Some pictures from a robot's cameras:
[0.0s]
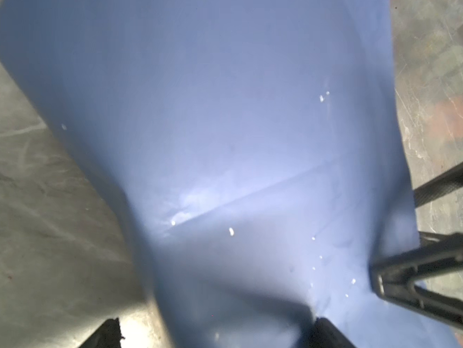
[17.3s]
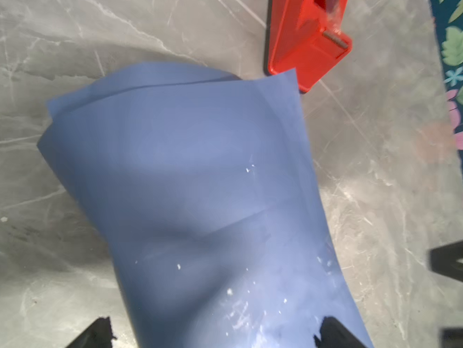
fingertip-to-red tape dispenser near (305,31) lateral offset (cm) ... 8.3 to the right
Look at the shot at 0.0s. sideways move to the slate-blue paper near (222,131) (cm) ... 0.2 to the right
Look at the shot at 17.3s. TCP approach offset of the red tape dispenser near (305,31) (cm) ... 19.2
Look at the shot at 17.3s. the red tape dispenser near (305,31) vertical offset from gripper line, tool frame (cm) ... 11.8 up
